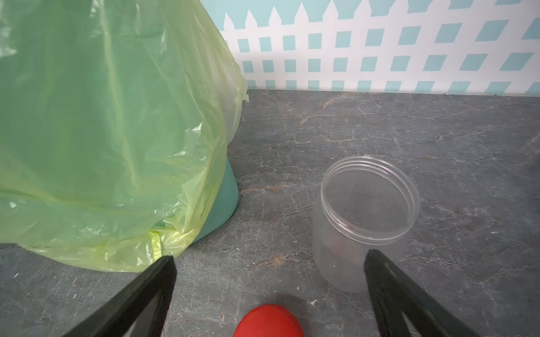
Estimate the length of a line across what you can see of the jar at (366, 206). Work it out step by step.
Physical size ≈ 12.8 cm
Edges: (340, 289), (382, 160)
Apparent size = √((382 − 340)² + (289 − 160)²) = 136 px
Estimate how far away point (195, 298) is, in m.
0.225
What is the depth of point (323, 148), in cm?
34.1
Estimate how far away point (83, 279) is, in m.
0.263
